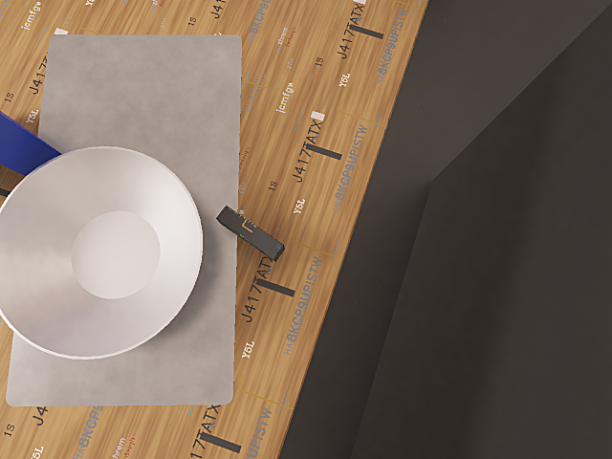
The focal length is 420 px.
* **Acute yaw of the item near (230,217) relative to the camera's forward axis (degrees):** 59 deg
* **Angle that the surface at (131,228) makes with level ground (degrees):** 0 deg
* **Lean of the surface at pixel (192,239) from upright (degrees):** 47 deg
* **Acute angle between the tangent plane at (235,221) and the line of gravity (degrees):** 90 deg
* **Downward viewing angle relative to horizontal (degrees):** 79 deg
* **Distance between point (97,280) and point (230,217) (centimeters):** 17 cm
